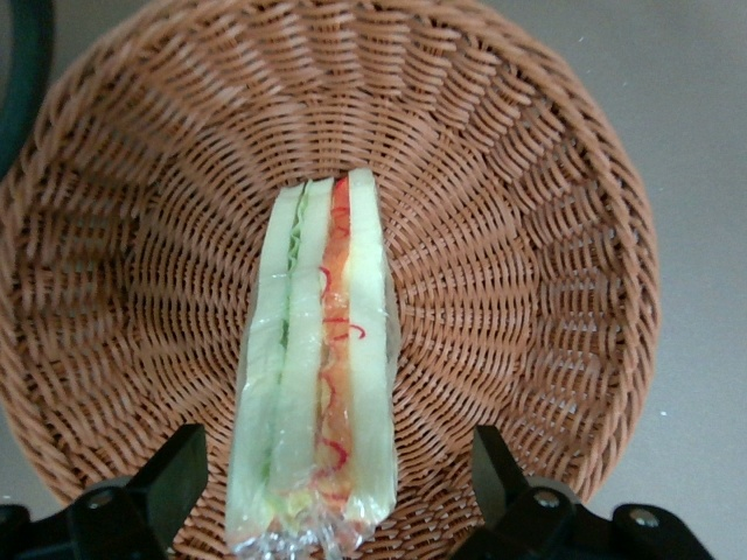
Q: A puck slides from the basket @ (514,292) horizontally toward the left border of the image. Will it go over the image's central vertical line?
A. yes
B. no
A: A
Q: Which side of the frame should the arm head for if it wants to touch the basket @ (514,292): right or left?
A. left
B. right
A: B
